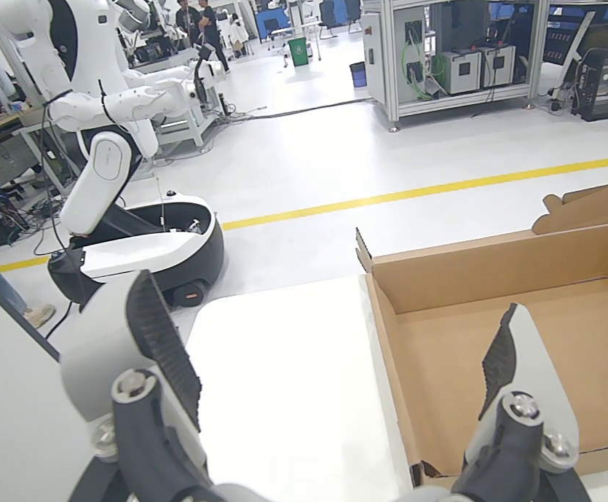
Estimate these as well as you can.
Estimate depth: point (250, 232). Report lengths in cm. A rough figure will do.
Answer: 209 centimetres
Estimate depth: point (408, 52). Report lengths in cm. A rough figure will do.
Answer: 275 centimetres
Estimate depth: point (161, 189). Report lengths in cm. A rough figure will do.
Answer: 297 centimetres
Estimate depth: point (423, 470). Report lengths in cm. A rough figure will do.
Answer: 20 centimetres
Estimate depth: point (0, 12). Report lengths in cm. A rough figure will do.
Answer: 100 centimetres
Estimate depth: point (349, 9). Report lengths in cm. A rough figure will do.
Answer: 599 centimetres
